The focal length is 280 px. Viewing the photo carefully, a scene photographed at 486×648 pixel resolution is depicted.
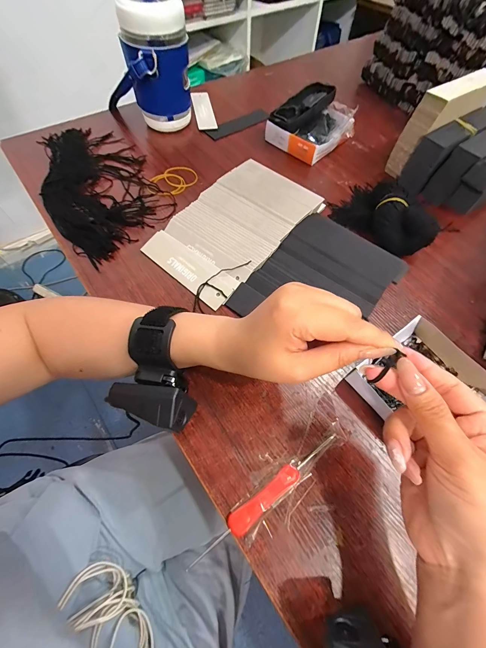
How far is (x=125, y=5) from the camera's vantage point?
0.333m

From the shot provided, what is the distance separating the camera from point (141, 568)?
1.097ft

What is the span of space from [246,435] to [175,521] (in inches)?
6.79

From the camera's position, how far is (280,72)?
624mm

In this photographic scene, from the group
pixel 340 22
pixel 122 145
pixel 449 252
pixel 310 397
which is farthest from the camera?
pixel 340 22

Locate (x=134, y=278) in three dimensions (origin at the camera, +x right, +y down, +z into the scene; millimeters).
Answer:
(-124, -52, 321)

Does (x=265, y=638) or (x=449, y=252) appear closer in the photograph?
(x=449, y=252)

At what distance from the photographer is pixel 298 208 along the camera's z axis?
35.2 centimetres

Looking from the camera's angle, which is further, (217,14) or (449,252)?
(217,14)

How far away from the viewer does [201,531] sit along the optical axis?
32.9cm

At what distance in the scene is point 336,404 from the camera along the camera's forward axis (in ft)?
0.858

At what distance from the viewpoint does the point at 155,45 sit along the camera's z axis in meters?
0.373

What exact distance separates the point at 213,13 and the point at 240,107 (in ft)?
3.159

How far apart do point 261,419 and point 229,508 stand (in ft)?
0.238

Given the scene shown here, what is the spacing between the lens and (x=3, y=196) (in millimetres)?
1036

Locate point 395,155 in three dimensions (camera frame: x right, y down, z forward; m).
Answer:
(0.228, -0.252, 0.420)

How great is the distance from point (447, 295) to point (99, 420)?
0.986 m

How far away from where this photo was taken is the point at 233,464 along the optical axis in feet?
0.767

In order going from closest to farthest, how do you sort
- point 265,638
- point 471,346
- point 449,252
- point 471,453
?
1. point 471,453
2. point 471,346
3. point 449,252
4. point 265,638

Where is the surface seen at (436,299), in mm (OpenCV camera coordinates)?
(226, -28, 329)

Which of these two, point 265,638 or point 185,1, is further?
point 185,1

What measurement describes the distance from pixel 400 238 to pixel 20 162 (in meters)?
0.528

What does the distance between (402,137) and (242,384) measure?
0.416 metres
